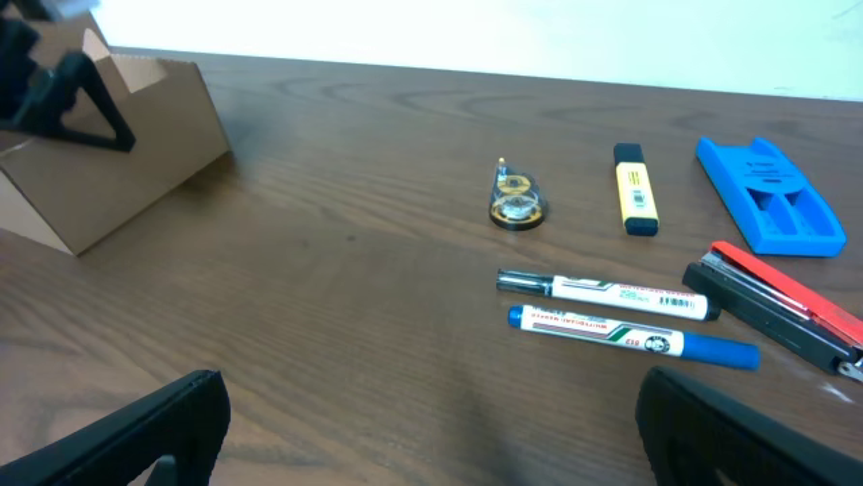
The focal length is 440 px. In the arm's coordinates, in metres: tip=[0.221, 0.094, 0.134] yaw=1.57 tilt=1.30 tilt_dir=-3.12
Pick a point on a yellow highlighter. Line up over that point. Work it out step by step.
Yellow highlighter: pixel (634, 182)
Spot straight below the gripper: below the picture
Error right in the picture ≈ 0.161 m
Error up in the picture ≈ 0.264 m
Picture right, in the arm's axes = (cos(yaw), sin(yaw)) = (cos(1.57), sin(1.57)) = (0.001, 1.000)
Picture up, in the arm's axes = (-sin(yaw), cos(yaw)) = (-1.000, 0.001)
Move = error right * picture right + error up * picture up = 0.161 * (0.001, 1.000) + 0.264 * (-1.000, 0.001) = (-0.264, 0.161) m
Target = tip + move = (0.221, 0.094) + (-0.264, 0.161) = (-0.043, 0.255) m
Distance to move = sqrt((-0.264)^2 + 0.161^2) = 0.309 m
Lined up before the move (within 0.02 m)? 0.309 >= 0.02, so no
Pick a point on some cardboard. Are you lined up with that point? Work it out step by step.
Cardboard: pixel (76, 188)
Spot straight below the gripper: below the picture
Error right in the picture ≈ -0.305 m
Error up in the picture ≈ 0.255 m
Picture right, in the arm's axes = (cos(yaw), sin(yaw)) = (cos(1.57), sin(1.57)) = (0.001, 1.000)
Picture up, in the arm's axes = (-sin(yaw), cos(yaw)) = (-1.000, 0.001)
Move = error right * picture right + error up * picture up = -0.305 * (0.001, 1.000) + 0.255 * (-1.000, 0.001) = (-0.255, -0.305) m
Target = tip + move = (0.221, 0.094) + (-0.255, -0.305) = (-0.034, -0.211) m
Distance to move = sqrt((-0.255)^2 + (-0.305)^2) = 0.398 m
Lined up (within 0.02 m)? 0.398 >= 0.02, so no
